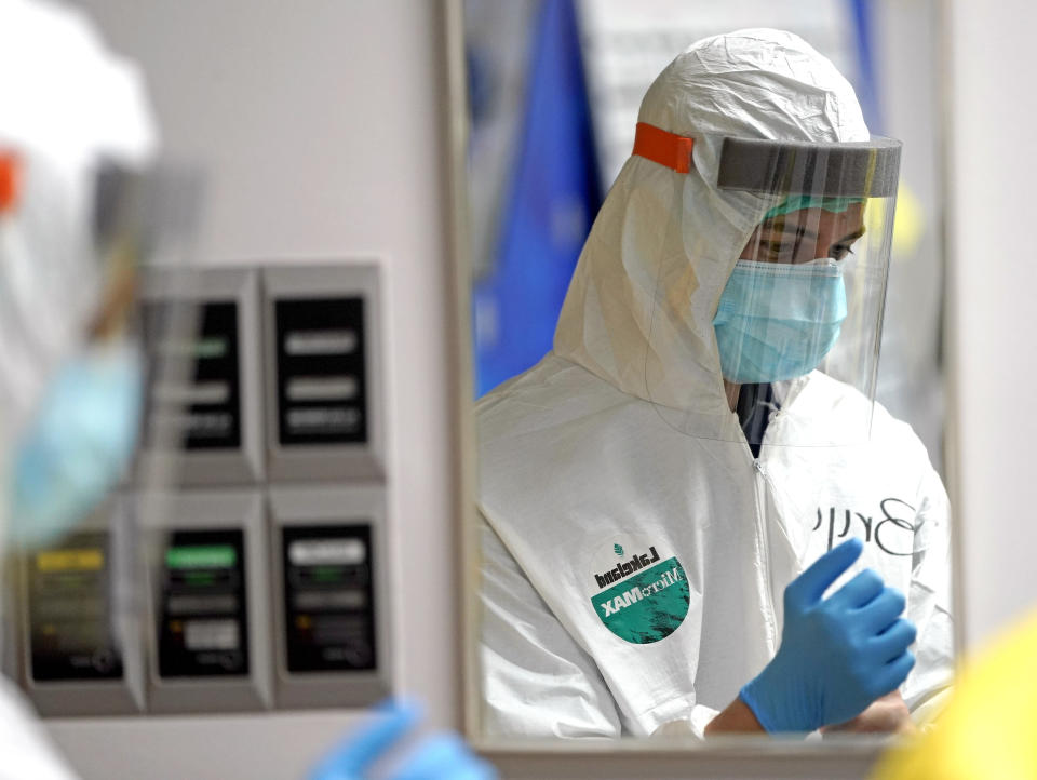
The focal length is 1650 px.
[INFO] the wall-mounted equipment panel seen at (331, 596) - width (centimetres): 6.1
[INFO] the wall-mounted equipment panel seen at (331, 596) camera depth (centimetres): 91.7
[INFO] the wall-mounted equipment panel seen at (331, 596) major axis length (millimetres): 120
